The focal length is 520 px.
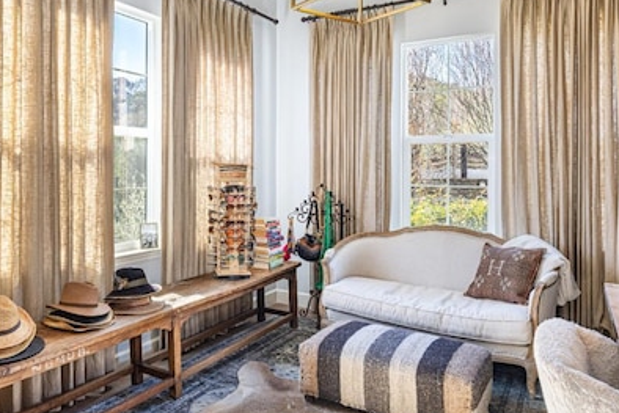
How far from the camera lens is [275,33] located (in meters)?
4.72

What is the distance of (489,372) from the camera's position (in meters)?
2.70

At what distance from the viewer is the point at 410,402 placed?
8.44 ft

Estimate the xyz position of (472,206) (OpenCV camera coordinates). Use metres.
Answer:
(1.21, -0.01, 4.15)

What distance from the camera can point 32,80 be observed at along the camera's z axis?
2382mm

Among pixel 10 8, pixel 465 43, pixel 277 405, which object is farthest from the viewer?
pixel 465 43

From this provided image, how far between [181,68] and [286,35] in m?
1.53

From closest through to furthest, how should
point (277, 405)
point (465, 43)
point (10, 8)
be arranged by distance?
point (10, 8), point (277, 405), point (465, 43)

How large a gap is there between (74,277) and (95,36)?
131 cm

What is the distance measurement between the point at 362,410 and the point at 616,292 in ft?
4.14

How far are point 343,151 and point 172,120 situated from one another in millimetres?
1559

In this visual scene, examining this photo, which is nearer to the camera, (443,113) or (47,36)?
(47,36)

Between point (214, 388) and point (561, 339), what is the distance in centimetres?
190

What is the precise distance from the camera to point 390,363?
261 cm

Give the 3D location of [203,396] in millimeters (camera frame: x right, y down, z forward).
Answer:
(-583, 1020, 2867)

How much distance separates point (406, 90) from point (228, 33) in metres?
1.50

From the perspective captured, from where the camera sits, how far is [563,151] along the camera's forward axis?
3.68 m

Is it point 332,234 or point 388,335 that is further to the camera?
point 332,234

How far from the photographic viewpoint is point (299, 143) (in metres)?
4.74

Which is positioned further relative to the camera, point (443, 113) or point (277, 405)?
point (443, 113)

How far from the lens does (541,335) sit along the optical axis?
175 centimetres

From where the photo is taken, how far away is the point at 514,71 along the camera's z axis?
3.80 meters

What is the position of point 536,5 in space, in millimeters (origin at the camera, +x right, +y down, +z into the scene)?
(1550, -1397, 3722)
